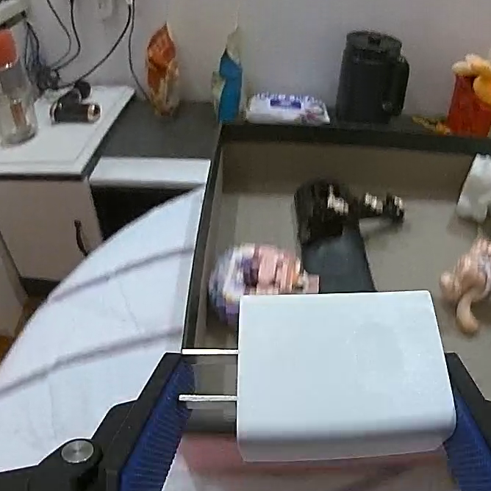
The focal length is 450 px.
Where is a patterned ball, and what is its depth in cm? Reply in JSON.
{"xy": [256, 272], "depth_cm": 26.0}
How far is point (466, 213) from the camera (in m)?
0.34
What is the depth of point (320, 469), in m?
0.20
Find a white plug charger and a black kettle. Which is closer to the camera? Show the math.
White plug charger: pixel (344, 373), depth: about 9.6 cm
Black kettle: pixel (370, 77), depth: about 95.0 cm
Comparison: 9.6 < 95.0
Closer to the camera: white plug charger
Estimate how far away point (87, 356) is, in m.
0.23
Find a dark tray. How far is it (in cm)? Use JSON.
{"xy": [200, 245], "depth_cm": 24.2}
